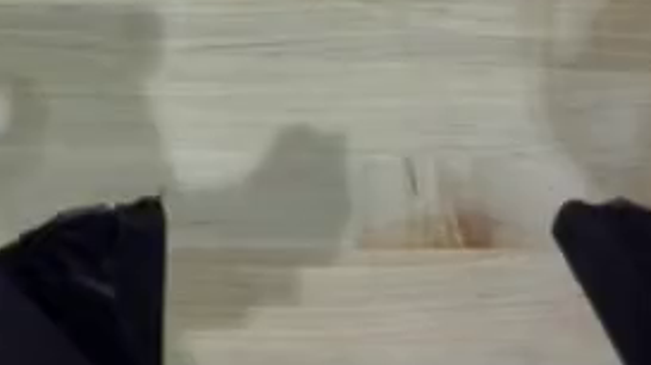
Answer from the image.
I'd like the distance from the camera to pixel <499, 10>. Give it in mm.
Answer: 453 mm
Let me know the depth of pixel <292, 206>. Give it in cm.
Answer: 42.0 cm
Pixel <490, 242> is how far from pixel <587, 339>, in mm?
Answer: 76 mm
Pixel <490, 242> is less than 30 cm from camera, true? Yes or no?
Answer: no
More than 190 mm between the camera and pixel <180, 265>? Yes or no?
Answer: yes
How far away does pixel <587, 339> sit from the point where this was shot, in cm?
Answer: 48.3 cm
